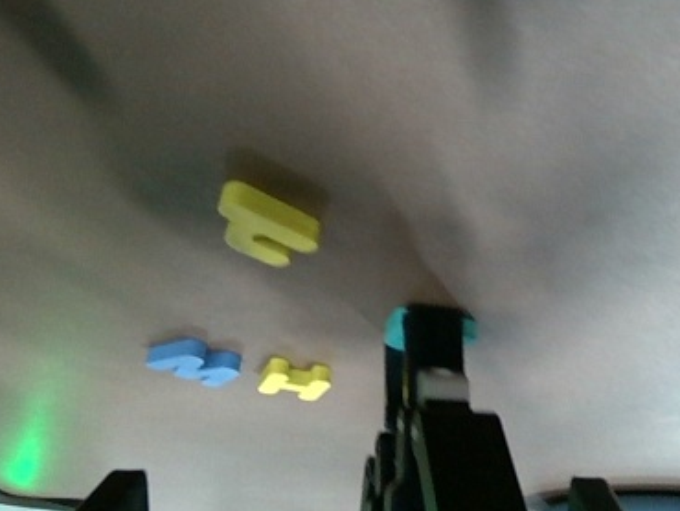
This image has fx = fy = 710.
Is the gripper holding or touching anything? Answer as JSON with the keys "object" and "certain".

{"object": "something teal at the gripper's tip, mostly hidden, which may be held or part of the gripper", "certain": false}

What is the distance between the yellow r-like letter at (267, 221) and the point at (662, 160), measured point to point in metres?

0.110m.

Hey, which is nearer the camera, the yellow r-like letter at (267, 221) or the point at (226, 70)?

The point at (226, 70).

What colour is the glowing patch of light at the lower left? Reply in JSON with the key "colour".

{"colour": "green"}

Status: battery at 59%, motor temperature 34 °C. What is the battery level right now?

59%

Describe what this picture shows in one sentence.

A black gripper reaches over a plain greyish surface where a few small, brightly coloured letter-like pieces are lying.

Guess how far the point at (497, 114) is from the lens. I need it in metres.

0.169m.

